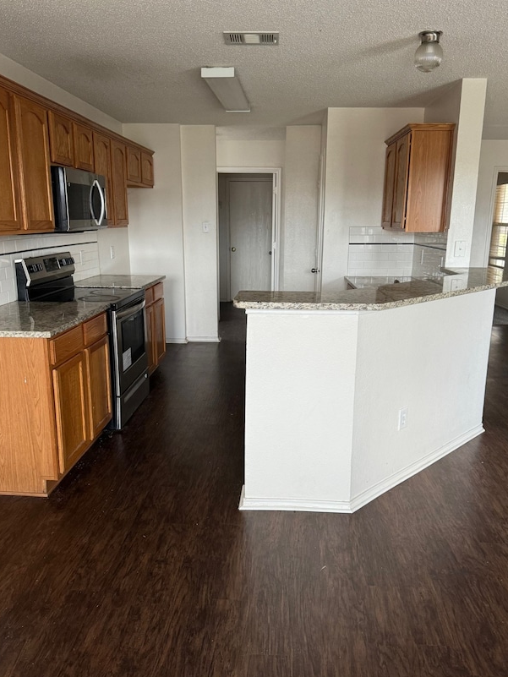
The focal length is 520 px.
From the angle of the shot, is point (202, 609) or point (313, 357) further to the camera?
point (313, 357)

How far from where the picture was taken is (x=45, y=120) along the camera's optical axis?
3050mm

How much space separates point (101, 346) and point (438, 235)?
2.74 meters

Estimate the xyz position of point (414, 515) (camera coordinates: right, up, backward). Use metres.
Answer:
(0.79, -0.87, -2.55)

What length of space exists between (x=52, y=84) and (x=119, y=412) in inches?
94.8

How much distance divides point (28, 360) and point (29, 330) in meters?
0.15

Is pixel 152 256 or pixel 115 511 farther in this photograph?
pixel 152 256

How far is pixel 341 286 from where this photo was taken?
4830 millimetres

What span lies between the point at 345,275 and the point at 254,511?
9.20 feet

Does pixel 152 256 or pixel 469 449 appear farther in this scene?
pixel 152 256

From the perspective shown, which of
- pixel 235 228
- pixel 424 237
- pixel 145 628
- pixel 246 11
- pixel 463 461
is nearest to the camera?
pixel 145 628

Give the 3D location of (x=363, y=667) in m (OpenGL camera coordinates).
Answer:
(0.36, -1.07, -1.70)

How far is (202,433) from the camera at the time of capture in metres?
3.54

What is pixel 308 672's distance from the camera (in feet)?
5.52

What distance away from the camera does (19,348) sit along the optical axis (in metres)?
2.56

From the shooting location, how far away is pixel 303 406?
8.22 ft

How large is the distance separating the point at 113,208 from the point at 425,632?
146 inches

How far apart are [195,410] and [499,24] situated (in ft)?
9.92

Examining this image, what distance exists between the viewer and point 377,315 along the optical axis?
2461mm

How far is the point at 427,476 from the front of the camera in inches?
115

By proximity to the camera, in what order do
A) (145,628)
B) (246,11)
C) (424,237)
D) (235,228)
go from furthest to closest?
(235,228)
(424,237)
(246,11)
(145,628)

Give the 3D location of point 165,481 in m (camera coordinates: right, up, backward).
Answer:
(-0.50, -0.80, -2.92)

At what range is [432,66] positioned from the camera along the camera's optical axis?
8.43ft
